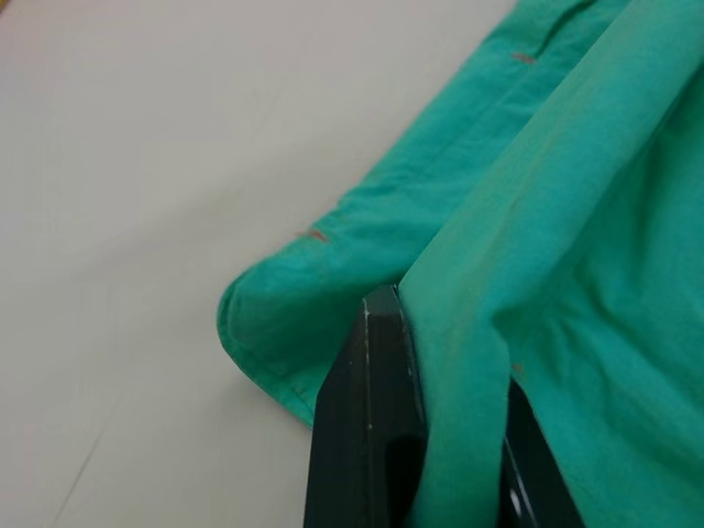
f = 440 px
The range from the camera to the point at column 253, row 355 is 10.2cm.
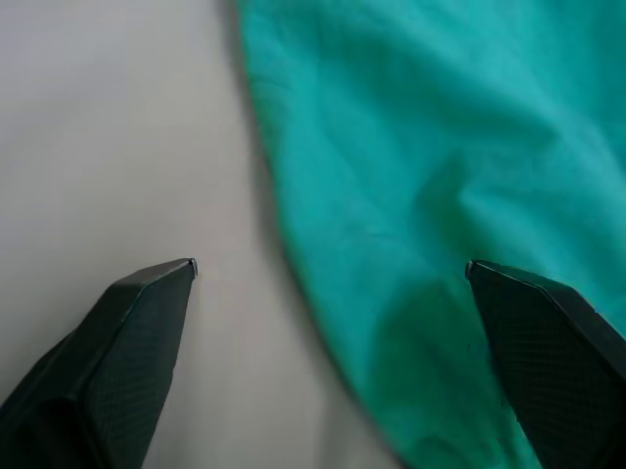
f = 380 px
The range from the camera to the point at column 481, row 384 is 9.1cm.
